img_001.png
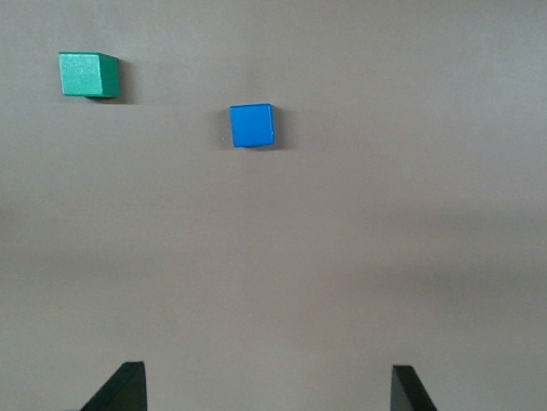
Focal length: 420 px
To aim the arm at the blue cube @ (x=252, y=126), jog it 4.5 cm to the left and 13.6 cm up.
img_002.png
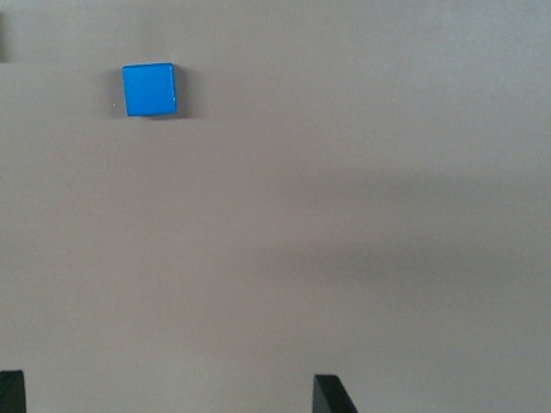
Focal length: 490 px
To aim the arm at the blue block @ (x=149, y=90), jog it 4.3 cm to the left and 13.7 cm up.
